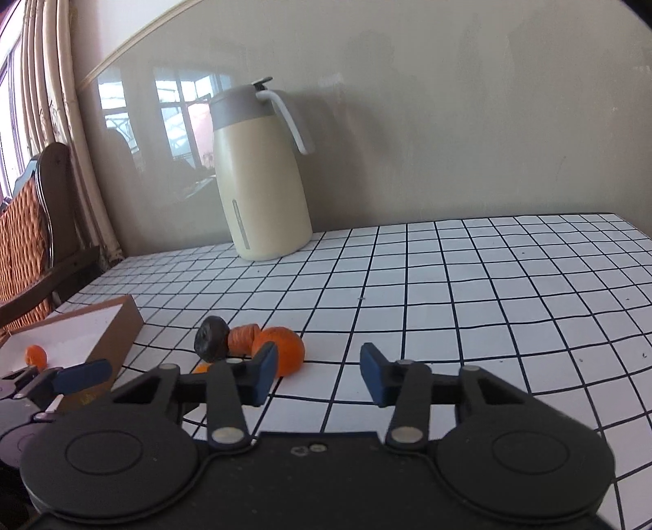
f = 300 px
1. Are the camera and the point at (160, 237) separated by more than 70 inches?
No
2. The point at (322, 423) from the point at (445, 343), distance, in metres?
0.118 metres
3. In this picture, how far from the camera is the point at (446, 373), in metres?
0.203 metres
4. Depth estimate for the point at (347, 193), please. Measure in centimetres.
52.6 centimetres
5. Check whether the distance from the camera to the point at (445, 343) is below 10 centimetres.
No
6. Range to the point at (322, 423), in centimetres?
18.9 centimetres
